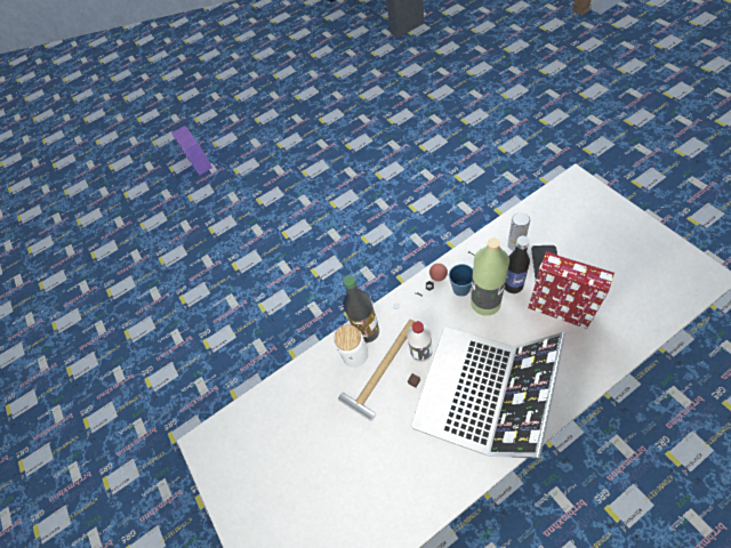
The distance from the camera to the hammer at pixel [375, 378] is 1.3m.
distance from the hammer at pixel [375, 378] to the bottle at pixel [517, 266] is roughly 0.5m
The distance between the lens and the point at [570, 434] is 1.8m.
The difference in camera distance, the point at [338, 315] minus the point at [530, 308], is 0.8m.
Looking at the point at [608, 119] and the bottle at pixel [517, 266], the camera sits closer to the bottle at pixel [517, 266].
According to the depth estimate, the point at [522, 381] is 1.2m from the camera.
